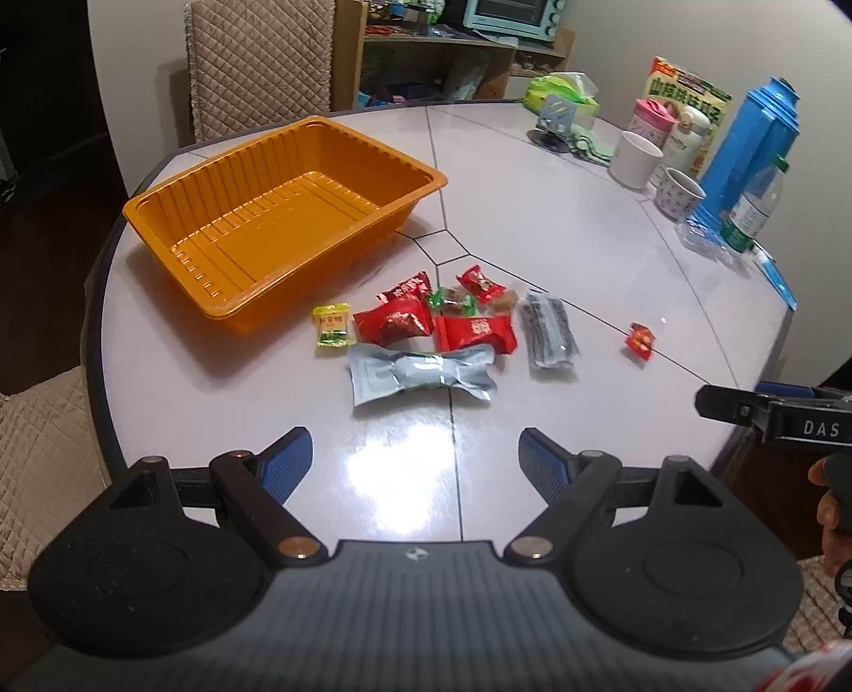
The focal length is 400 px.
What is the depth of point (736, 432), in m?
0.340
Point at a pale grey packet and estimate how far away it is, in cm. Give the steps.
Location: (383, 373)
Opposite edges: (351, 375), (486, 369)
Span in pixels = sqrt((486 - 351)^2 + (375 - 369)^2) = 135 px
Real span ≈ 10.6 cm
Depth = focal length * real span / span in pixels = 400 * 10.6 / 135 = 31.4 cm
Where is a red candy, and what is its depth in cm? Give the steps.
Location: (403, 318)
Opposite edges: (358, 330), (429, 312)
Span in pixels = sqrt((429 - 358)^2 + (330 - 312)^2) = 73 px
Real span ≈ 6.1 cm
Depth = focal length * real span / span in pixels = 400 * 6.1 / 73 = 33.4 cm
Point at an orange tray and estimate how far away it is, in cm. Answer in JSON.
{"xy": [276, 212], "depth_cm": 41.8}
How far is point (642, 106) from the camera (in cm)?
58.6
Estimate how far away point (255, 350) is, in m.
0.317
